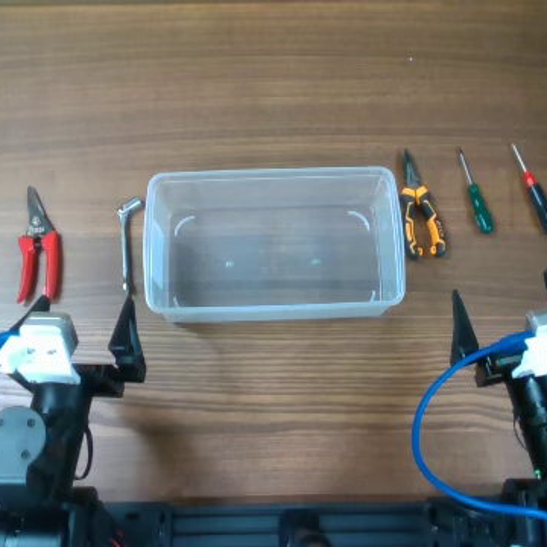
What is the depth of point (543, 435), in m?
0.662
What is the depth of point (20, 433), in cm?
58.4
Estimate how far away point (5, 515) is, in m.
0.631
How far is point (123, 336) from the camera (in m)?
0.695
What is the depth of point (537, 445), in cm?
66.6
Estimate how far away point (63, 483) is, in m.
0.647
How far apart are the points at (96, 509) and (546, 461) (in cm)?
44.3
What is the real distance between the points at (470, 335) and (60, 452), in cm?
40.9
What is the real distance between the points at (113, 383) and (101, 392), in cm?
3.0
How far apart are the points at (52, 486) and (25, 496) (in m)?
0.047
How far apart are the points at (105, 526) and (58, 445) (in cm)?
15.7
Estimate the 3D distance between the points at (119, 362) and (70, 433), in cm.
8.3
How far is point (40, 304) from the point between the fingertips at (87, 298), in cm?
5.0
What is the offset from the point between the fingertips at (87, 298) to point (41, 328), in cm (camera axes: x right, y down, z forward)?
-5.0, 3.3, 0.2
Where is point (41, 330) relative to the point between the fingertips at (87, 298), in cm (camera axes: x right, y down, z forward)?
-5.0, 3.5, 0.3
